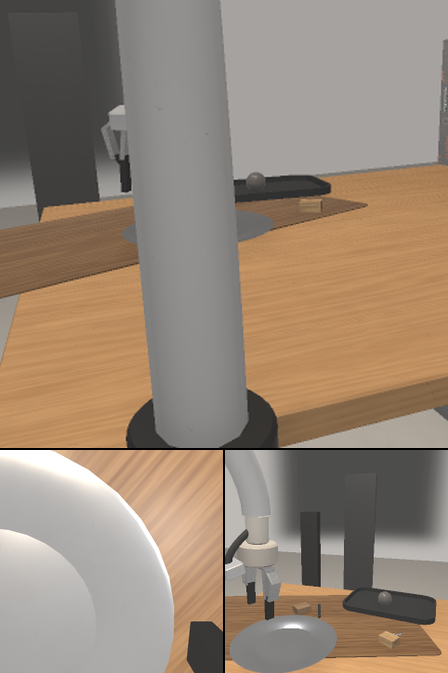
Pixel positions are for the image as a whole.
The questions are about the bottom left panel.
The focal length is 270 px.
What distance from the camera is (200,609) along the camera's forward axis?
199 mm

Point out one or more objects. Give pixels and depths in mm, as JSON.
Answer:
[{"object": "plate", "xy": [25, 564], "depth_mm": 167}]

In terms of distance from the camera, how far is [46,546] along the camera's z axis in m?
0.166

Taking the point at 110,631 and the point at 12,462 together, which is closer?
the point at 12,462

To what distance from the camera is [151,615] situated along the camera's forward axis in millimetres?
178

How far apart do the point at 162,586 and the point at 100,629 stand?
5.0 cm

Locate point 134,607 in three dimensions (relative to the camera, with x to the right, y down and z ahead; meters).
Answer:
(0.015, 0.029, 0.177)

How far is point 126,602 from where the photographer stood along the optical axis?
17.7 centimetres

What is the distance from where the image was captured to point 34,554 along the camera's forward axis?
0.166 meters

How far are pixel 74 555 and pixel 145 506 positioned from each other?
0.054 meters

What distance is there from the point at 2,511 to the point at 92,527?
5.3cm

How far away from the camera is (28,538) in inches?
6.43

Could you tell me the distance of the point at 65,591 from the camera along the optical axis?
0.175m

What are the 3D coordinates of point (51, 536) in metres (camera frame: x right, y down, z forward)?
(-0.036, -0.015, 0.163)

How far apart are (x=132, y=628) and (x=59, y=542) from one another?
0.073m

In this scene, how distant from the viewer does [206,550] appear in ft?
0.618
